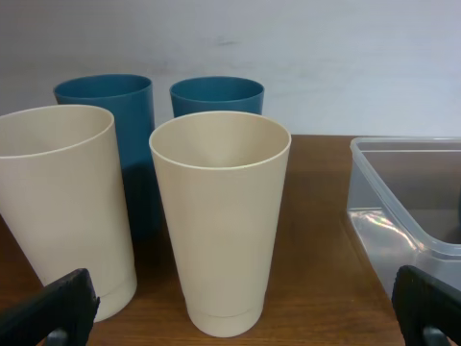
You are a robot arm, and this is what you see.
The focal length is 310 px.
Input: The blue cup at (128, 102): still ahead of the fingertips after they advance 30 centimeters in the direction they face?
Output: no
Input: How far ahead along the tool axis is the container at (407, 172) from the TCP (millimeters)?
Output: The container at (407, 172): 279 millimeters.
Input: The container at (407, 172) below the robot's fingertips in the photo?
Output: No.
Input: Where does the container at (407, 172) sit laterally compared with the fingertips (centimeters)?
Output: Close to 20.0 centimeters right.
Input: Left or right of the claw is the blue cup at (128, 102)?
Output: I'd say left.
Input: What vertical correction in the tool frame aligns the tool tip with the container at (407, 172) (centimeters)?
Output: Move 9.7 centimeters down.
